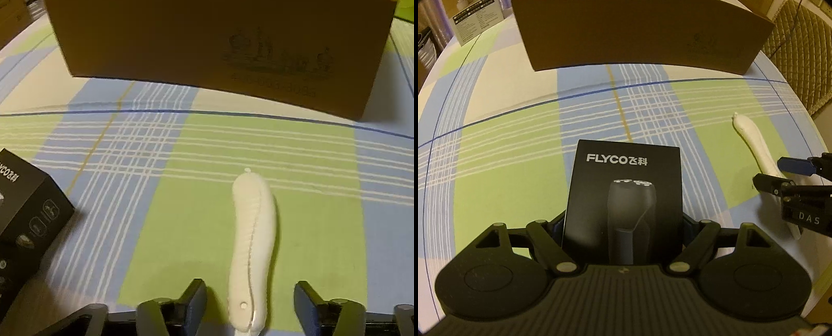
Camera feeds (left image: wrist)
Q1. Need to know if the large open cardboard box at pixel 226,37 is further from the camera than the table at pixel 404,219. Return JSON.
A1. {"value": true}

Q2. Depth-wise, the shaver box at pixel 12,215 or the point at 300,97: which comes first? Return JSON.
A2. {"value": "shaver box at pixel 12,215"}

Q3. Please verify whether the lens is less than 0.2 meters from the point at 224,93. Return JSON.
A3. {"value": false}

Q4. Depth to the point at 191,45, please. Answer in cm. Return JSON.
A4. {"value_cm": 25.3}

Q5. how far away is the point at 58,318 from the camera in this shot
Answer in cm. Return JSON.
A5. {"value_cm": 15.8}

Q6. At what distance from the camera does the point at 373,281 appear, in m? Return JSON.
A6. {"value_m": 0.151}

